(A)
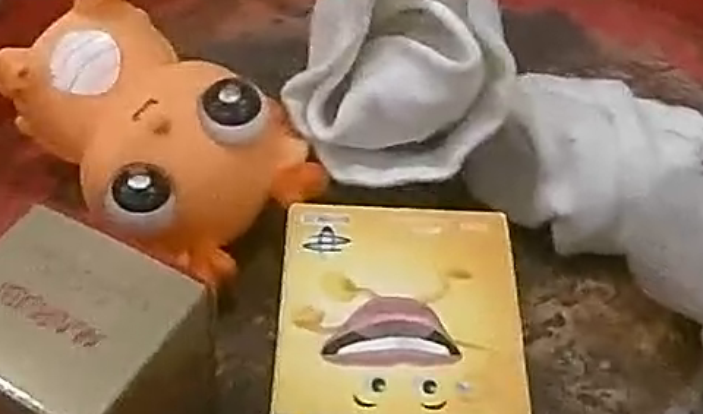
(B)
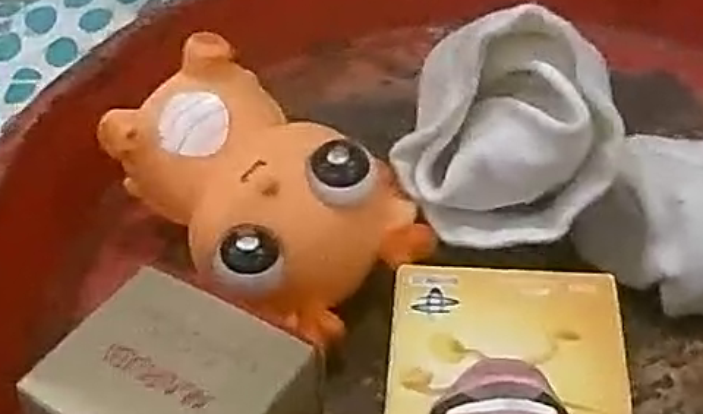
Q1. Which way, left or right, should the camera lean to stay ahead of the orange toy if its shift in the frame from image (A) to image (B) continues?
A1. right

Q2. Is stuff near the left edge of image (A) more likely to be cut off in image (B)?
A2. no

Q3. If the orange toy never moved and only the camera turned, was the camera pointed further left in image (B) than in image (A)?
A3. yes

